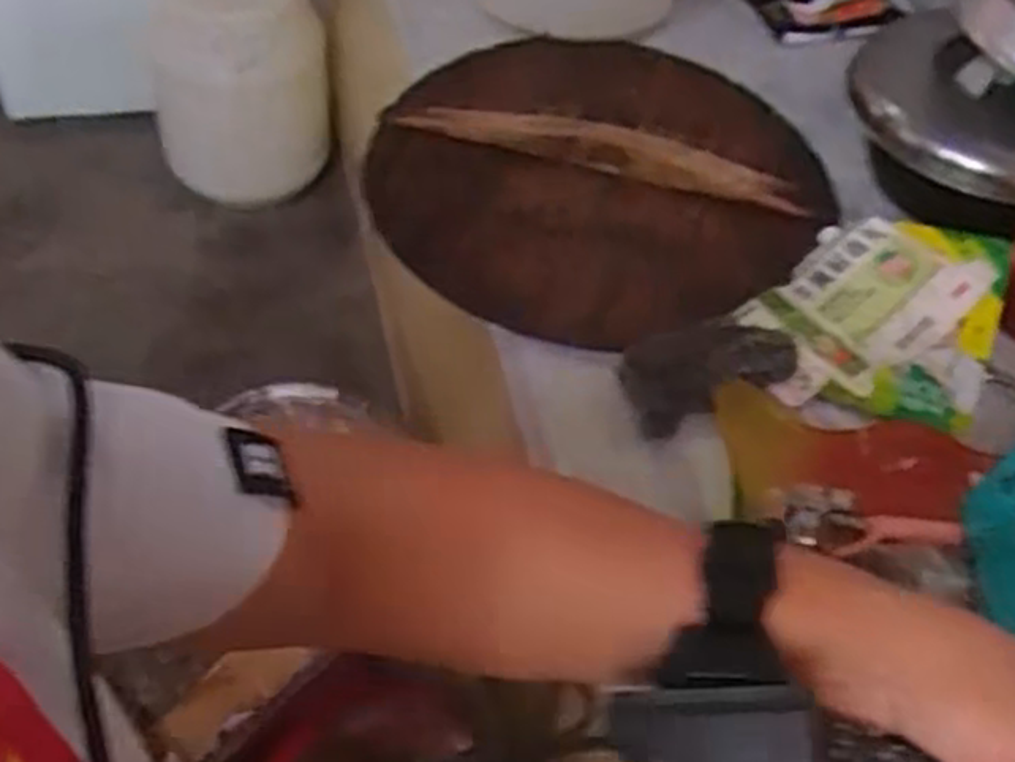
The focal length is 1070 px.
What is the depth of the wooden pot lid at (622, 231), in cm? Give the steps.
Edge pixels: (364, 195), (835, 195)
Real size ≈ 39.9 cm
Apparent size = 835 − 364 = 471 px
Distance from the camera = focal length × real size ÷ apparent size = 1070 × 39.9 ÷ 471 = 90.6 cm
